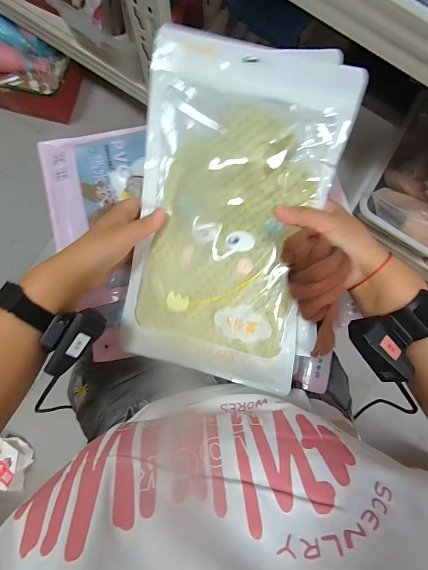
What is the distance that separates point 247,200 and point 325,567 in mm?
298

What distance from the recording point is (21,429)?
876 mm

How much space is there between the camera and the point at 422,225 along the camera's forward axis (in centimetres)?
67.2

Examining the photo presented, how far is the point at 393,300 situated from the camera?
1.024 ft

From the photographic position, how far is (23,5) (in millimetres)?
786

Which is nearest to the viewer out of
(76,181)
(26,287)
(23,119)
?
(26,287)

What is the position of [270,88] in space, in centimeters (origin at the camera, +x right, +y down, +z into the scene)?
(5.7, -19.8, 31.9)

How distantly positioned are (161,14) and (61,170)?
337 mm

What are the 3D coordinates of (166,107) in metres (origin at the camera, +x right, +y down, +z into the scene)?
(-0.049, -0.184, 0.328)

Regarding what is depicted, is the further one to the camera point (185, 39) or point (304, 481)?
point (185, 39)

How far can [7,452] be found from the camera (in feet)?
2.751

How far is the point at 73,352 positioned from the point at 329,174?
0.315 meters

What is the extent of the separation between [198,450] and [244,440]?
3.1cm

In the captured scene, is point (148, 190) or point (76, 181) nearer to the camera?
point (148, 190)

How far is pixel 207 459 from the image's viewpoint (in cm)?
20.5

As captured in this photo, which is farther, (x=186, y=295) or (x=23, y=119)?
(x=23, y=119)

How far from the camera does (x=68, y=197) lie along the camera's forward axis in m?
0.427

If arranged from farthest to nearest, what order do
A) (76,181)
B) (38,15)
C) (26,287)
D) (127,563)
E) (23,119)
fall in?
(23,119), (38,15), (76,181), (26,287), (127,563)

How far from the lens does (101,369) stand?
48.4 cm

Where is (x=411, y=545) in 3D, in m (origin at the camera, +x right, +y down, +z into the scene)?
(0.097, 0.128, 0.155)

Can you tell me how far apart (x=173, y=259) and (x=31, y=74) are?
933 mm

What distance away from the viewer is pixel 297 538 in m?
0.165

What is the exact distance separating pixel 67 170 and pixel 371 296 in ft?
1.335
